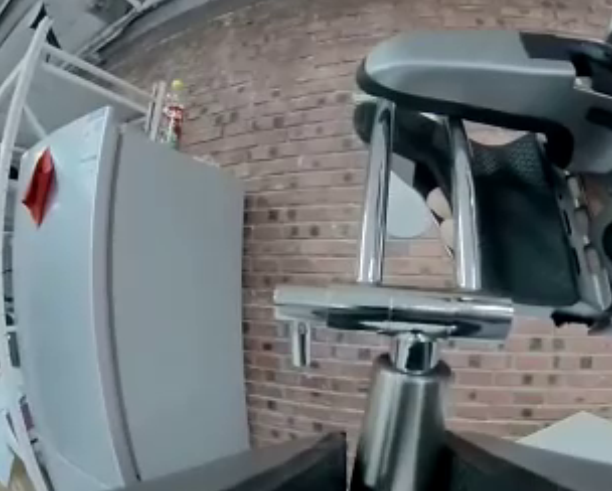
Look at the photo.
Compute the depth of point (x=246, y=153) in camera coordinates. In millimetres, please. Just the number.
1238
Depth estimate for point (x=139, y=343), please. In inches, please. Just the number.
27.8
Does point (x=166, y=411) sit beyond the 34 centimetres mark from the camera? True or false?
True
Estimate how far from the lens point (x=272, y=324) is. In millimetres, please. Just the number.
1132
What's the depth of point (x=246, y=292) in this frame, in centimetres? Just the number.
118.9
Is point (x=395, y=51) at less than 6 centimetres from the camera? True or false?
False
